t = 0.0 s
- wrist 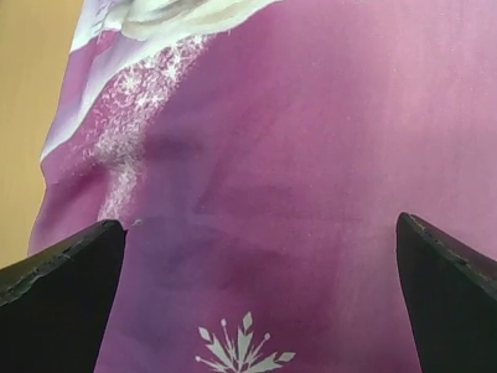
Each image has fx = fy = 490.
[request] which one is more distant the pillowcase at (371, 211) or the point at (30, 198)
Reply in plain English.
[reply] In terms of distance to the camera, between the pillowcase at (371, 211) and the point at (30, 198) the larger belongs to the point at (30, 198).
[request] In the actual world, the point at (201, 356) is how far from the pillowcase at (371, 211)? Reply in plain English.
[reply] A straight line from the point at (201, 356) to the pillowcase at (371, 211) would be 84 millimetres long.
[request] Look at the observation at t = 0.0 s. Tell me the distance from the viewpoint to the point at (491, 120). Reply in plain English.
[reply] The distance from the camera to the point at (491, 120) is 161 millimetres.
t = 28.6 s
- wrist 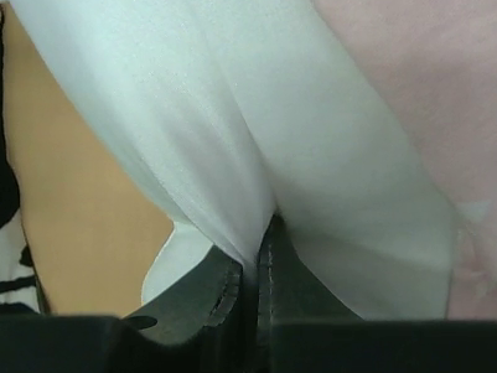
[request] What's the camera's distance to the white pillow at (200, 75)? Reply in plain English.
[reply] The image puts the white pillow at (200, 75) at a depth of 109 millimetres.
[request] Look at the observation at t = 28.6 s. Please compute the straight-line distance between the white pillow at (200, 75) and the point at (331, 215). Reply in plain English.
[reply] Taking depth into account, the white pillow at (200, 75) and the point at (331, 215) are 49 millimetres apart.
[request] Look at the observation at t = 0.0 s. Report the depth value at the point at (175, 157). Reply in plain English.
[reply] The point at (175, 157) has a depth from the camera of 191 millimetres.
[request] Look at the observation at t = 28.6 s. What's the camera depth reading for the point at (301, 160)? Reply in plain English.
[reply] The distance from the camera to the point at (301, 160) comes out to 117 millimetres.
